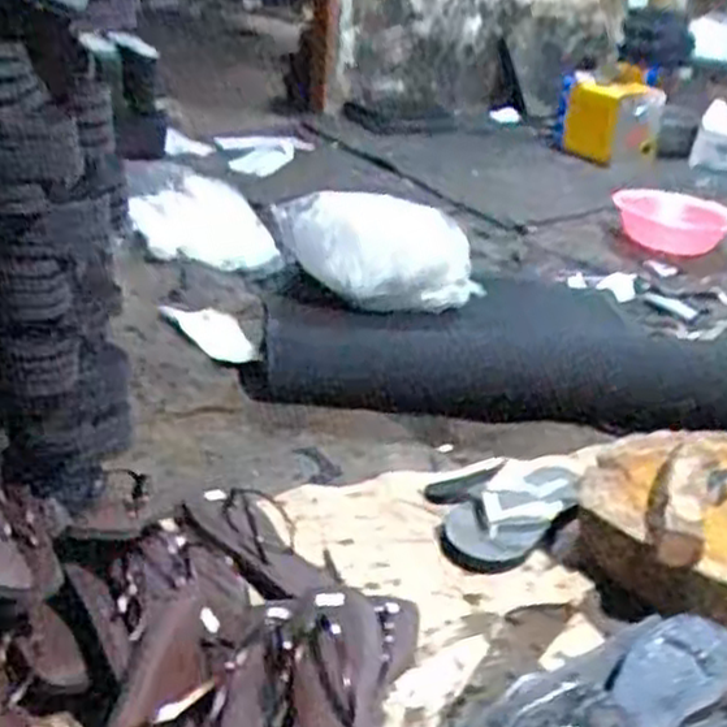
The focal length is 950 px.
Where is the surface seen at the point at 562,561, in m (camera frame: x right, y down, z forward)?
(0.232, 0.230, 1.088)

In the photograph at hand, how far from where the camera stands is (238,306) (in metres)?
1.680

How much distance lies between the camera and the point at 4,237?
0.948 meters

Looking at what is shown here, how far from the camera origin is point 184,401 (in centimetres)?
140.1

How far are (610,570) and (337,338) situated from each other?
763 millimetres

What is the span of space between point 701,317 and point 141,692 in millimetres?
1519

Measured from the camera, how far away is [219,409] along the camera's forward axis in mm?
1369

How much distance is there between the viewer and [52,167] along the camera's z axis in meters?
0.911

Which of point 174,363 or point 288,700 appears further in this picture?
point 174,363

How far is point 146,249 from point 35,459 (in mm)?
900

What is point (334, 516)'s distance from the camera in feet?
3.821

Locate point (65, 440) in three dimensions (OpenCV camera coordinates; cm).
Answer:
(-32.4, 8.4, 104.9)

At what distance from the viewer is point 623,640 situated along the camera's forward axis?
892 mm

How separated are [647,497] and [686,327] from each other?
905 millimetres

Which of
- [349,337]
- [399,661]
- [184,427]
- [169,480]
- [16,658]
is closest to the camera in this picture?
[16,658]

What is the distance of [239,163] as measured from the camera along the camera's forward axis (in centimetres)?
264.5

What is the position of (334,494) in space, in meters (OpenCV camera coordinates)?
(-0.035, 0.164, 1.180)

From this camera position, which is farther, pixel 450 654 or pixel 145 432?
pixel 145 432

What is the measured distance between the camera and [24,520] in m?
0.901

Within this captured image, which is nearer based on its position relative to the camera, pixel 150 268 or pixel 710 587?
pixel 710 587

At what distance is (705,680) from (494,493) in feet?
1.191

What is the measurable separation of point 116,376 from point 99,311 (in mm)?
86

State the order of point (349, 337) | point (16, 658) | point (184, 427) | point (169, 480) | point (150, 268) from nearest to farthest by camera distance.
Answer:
1. point (16, 658)
2. point (169, 480)
3. point (184, 427)
4. point (349, 337)
5. point (150, 268)
